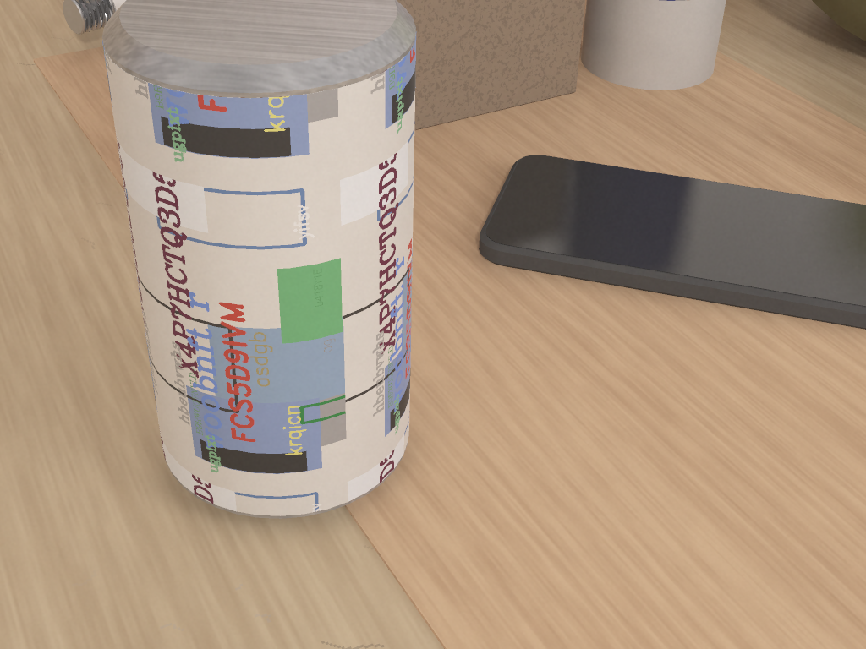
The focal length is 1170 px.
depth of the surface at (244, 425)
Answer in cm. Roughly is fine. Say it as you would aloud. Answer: Twenty-seven centimetres.
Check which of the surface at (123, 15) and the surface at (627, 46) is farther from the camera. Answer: The surface at (627, 46).
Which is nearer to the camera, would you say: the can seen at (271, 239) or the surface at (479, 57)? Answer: The can seen at (271, 239).
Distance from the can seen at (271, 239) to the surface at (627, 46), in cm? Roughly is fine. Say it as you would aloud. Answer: Thirty centimetres.
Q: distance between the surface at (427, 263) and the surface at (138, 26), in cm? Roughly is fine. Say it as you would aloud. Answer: Seventeen centimetres.
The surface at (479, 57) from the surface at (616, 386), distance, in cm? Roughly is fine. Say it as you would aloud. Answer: Eighteen centimetres.
